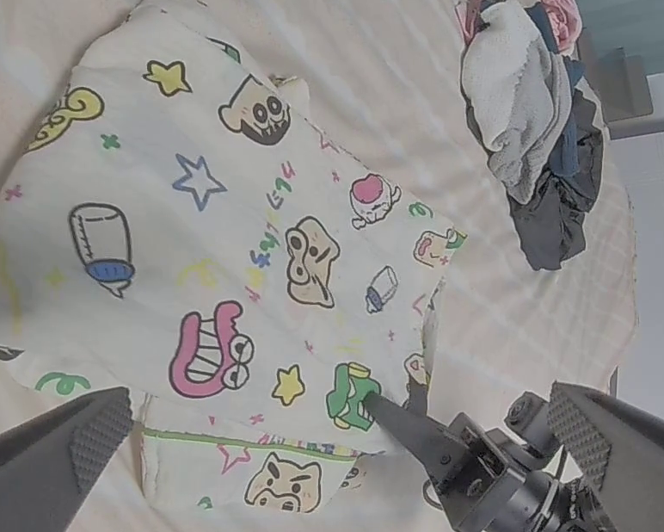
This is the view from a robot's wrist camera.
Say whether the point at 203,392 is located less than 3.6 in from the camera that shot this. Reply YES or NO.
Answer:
NO
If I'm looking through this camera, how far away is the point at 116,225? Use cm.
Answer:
The point at 116,225 sits about 16.7 cm away.
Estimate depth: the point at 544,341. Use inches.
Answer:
Maybe 30.3 in.
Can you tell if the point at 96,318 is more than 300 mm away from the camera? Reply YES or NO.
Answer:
NO
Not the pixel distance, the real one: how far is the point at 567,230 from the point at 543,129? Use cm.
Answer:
Estimated: 26.0 cm.
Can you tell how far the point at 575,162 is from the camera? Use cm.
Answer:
Maybe 61.8 cm.
